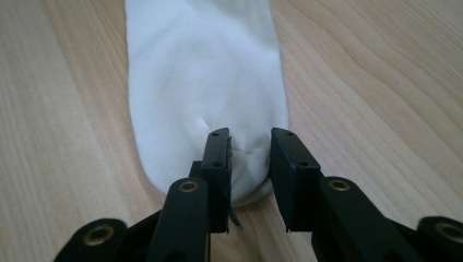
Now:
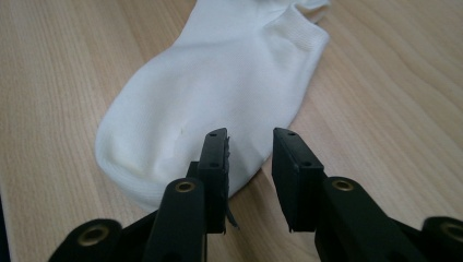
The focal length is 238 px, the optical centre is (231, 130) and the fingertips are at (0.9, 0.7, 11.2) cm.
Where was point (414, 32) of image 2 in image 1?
[361, 22]
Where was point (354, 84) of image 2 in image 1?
[297, 82]
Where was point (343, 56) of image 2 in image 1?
[286, 52]
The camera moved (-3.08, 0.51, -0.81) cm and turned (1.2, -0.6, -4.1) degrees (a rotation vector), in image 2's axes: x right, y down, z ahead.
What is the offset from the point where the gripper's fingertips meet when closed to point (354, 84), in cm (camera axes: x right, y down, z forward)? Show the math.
In image 1: (297, 82)
Lens distortion: small
Corrected for the turn = (297, 82) rotated by (-1.2, 0.6, 4.1) degrees = (303, 92)
Parallax in x = 303 - 354 = -51 px
Pixels from centre = 303 - 231 = 72 px
Depth = (focal length × move right - pixels from centre × move ahead) / parallax = (238 × (-3.08) - 72 × (-0.81)) / (-51) = (-733.04 - (-58.32)) / (-51) = -674.72 / (-51) = 13.2 cm
Right of the camera = (x - centre x) × depth / focal length = (354 - 231) × 13.2 / 238 = 6.8 cm
Down from the camera = (y - centre y) × depth / focal length = (84 - 130) × 13.2 / 238 = -2.6 cm
Offset = (right, down, depth) - fingertips = (6.8, -2.6, 13.2) - (0.9, 0.7, 11.2) = (5.9, -3.3, 2.0) cm
Between the fingers? no
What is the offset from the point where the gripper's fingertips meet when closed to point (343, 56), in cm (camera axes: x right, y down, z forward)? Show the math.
In image 1: (286, 52)
Lens distortion: small
Corrected for the turn = (286, 52) rotated by (-1.2, 0.6, 4.1) degrees = (294, 61)
Parallax in x = 294 - 343 = -49 px
Pixels from centre = 294 - 231 = 63 px
Depth = (focal length × move right - pixels from centre × move ahead) / parallax = (238 × (-3.08) - 63 × (-0.81)) / (-49) = (-733.04 - (-51.03)) / (-49) = -682.01 / (-49) = 13.9 cm
Right of the camera = (x - centre x) × depth / focal length = (343 - 231) × 13.9 / 238 = 6.5 cm
Down from the camera = (y - centre y) × depth / focal length = (56 - 130) × 13.9 / 238 = -4.3 cm
Offset = (right, down, depth) - fingertips = (6.5, -4.3, 13.9) - (0.9, 0.7, 11.2) = (5.6, -5.0, 2.7) cm
Between the fingers? no
